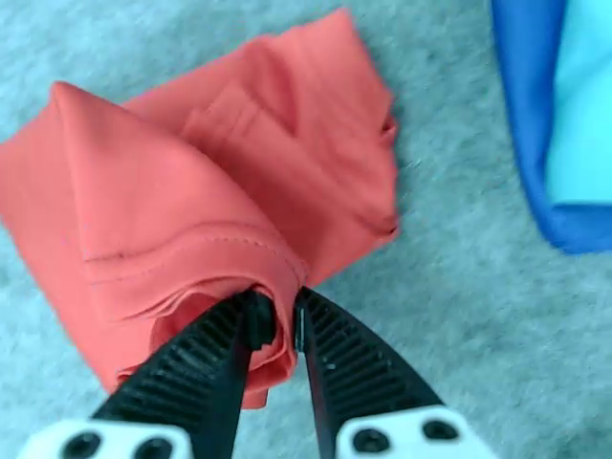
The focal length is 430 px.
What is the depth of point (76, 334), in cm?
18.5
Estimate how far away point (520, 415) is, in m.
0.245
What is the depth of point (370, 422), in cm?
7.6
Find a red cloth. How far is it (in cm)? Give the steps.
Pixel: (243, 176)
Opposite edges: (35, 276), (394, 184)
Apparent size = √((394 - 35)² + (276 - 184)²) = 371 px
Physical size ≈ 16.6 cm
Depth = focal length × physical size / apparent size = 430 × 16.6 / 371 = 19.2 cm
